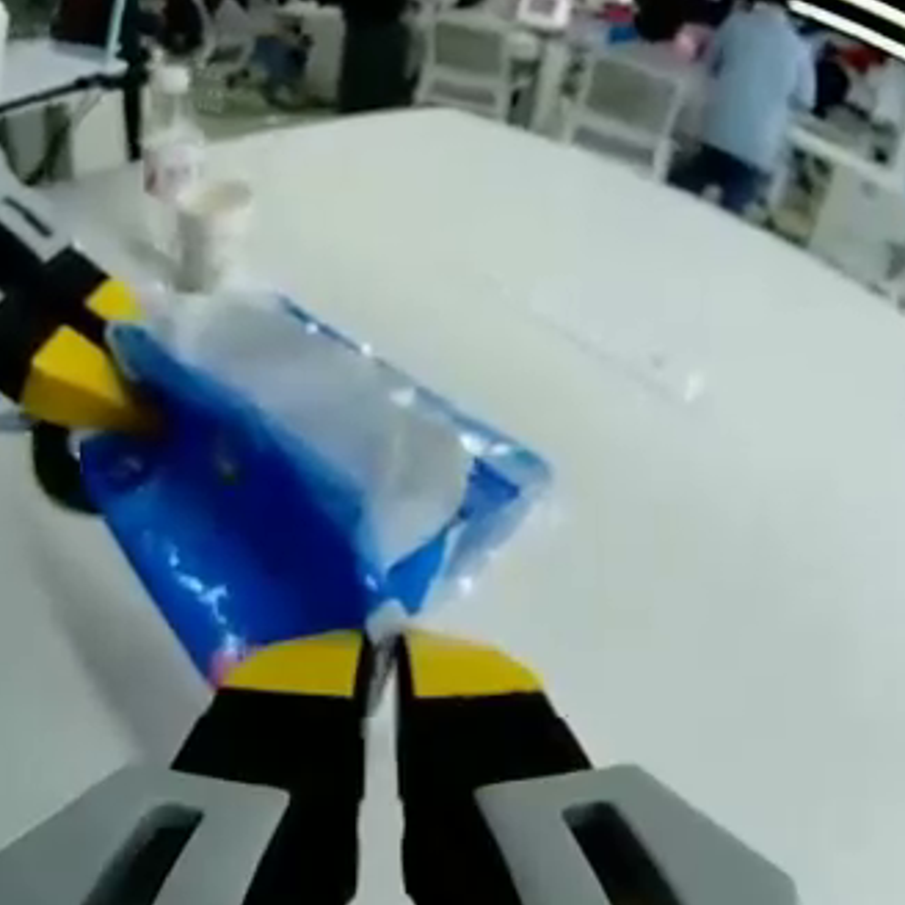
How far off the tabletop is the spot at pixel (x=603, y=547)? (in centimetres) 0.0 cm.
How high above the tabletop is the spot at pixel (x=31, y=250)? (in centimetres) 17.0 cm.
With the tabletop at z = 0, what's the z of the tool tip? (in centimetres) 13.3 cm.
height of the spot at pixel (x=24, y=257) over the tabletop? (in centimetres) 16.9 cm.
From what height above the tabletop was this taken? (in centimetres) 25.5 cm.
